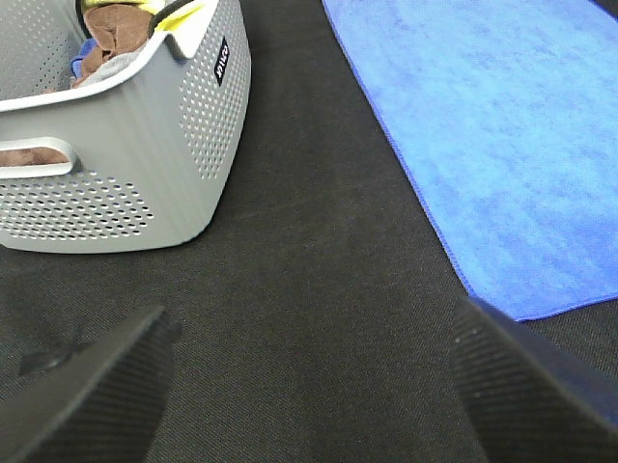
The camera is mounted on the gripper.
the surface at <239, 312> z-depth (mm) = 398
distant one of the surface at <85, 407>, the surface at <594, 182> = surface at <594, 182>
distance camera to the surface at <251, 422> (mm) = 341
the surface at <182, 389>-to-surface at <425, 181> depth gap (mm) = 104
the surface at <437, 425> observed depth (mm) = 326
direct distance the surface at <594, 182>–the surface at <85, 407> (mm) = 472
